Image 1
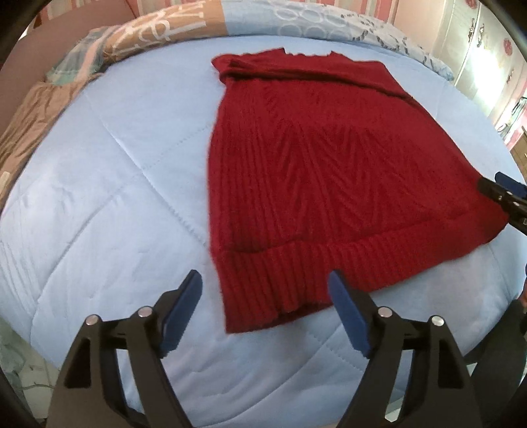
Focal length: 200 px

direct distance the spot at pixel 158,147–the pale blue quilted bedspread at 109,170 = 2.9 inches
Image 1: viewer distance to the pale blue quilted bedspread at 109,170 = 7.8 inches
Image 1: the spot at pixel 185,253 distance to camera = 6.2 inches
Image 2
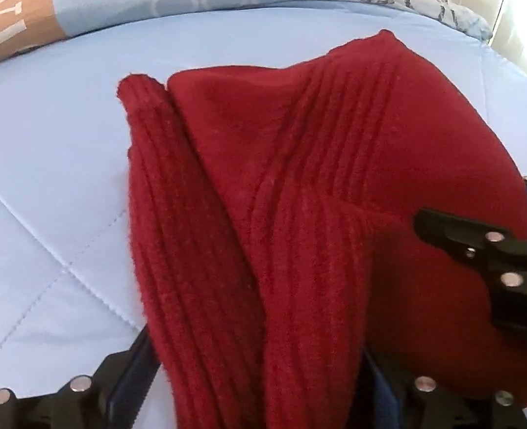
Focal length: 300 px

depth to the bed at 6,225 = 6.9 inches
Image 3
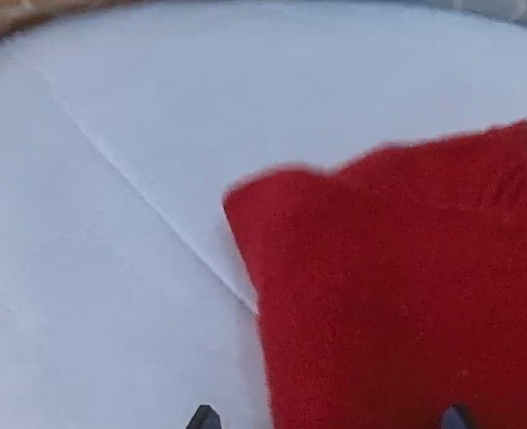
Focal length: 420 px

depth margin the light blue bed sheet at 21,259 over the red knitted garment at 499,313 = 2.8 inches
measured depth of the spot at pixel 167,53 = 14.6 inches
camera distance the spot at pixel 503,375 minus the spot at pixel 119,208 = -4.1 inches
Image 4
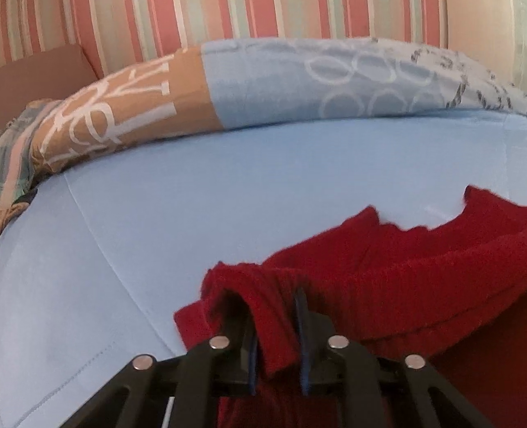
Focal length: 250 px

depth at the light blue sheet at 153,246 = 9.9 inches
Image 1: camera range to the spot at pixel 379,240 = 6.0 inches
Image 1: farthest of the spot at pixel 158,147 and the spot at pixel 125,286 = the spot at pixel 158,147
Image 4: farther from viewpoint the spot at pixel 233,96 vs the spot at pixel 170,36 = the spot at pixel 170,36
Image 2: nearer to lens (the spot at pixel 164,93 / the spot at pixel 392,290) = the spot at pixel 392,290
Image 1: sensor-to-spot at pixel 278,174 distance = 7.2 inches
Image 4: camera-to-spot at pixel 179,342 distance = 6.4 inches
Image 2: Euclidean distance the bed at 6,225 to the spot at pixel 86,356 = 5.4 inches
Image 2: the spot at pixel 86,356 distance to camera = 5.1 inches
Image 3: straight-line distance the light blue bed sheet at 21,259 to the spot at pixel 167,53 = 9.6 inches
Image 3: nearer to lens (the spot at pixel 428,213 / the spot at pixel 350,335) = the spot at pixel 350,335
